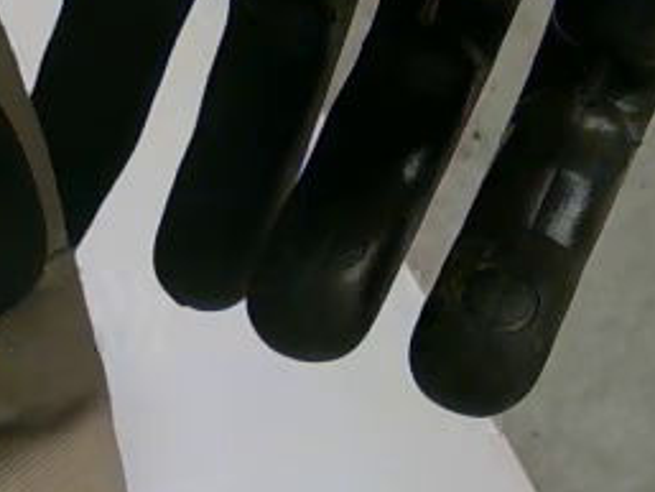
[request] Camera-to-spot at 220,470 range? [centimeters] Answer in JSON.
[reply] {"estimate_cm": 34.5}
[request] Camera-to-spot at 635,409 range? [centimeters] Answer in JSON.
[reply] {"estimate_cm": 65.2}
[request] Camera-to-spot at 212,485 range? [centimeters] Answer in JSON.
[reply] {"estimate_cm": 33.7}
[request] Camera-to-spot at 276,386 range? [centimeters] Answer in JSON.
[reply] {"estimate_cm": 41.8}
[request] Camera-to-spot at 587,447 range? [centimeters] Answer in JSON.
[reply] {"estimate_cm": 66.3}
